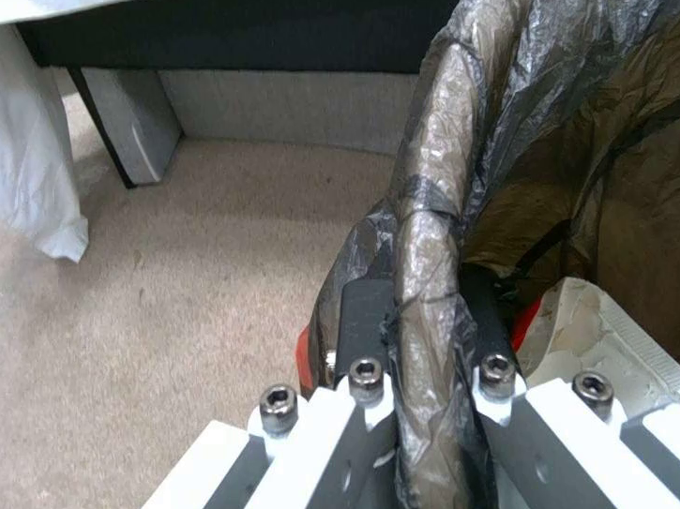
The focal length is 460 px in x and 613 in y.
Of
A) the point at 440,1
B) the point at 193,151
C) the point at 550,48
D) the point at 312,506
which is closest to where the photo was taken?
the point at 312,506

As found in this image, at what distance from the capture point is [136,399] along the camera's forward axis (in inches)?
21.36

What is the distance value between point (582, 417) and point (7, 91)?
2.165 ft

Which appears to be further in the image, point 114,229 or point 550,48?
point 114,229

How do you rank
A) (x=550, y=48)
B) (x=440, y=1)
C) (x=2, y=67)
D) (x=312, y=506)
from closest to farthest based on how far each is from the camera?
1. (x=312, y=506)
2. (x=550, y=48)
3. (x=440, y=1)
4. (x=2, y=67)

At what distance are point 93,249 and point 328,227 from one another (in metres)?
0.34

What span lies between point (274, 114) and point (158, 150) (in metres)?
0.18

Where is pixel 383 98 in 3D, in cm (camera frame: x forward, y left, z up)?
(61.8, -5.9, 16.0)

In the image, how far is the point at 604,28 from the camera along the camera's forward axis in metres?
0.14

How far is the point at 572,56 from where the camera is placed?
134mm

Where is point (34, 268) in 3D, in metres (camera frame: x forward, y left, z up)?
(0.674, 0.431, -0.014)

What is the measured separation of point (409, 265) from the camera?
10.6cm

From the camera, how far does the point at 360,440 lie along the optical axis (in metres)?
0.09

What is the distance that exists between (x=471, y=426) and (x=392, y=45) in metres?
0.40

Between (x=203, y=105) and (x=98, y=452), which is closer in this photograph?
(x=98, y=452)

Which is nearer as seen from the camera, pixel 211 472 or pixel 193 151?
pixel 211 472

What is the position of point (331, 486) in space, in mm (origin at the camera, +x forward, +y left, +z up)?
(82, 1, -31)

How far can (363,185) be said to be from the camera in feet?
2.23

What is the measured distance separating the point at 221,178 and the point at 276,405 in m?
0.67

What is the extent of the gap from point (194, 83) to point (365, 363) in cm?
66.0

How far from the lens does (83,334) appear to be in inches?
23.76

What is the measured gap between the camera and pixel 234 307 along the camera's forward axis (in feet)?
1.94

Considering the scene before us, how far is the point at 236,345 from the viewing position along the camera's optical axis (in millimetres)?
563
